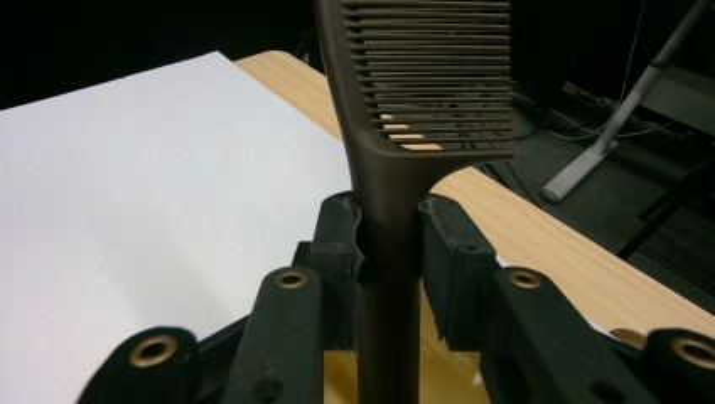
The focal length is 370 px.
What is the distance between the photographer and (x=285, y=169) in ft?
1.11

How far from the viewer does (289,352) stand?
0.05 m

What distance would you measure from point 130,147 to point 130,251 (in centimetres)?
12.7

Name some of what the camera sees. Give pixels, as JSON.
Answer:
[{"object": "dark brown comb", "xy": [397, 127]}]

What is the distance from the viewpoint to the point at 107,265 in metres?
0.26

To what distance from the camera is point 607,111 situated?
1523 mm

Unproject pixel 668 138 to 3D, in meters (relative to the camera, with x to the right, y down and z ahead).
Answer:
(1.277, -0.257, 1.490)

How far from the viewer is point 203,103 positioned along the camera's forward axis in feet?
1.32

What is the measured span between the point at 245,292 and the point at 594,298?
26.5 centimetres

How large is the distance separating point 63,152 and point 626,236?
1.39m

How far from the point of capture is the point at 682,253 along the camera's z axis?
110.3cm

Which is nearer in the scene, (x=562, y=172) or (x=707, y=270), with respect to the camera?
(x=707, y=270)

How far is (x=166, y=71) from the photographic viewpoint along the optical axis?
0.44m

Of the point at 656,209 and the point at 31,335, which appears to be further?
the point at 656,209

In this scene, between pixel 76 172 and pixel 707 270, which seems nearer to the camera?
pixel 76 172

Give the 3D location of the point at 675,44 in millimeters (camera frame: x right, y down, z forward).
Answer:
(928, -458, 1062)

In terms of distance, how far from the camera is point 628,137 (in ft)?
4.96

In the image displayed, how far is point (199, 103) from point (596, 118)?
1.68 m
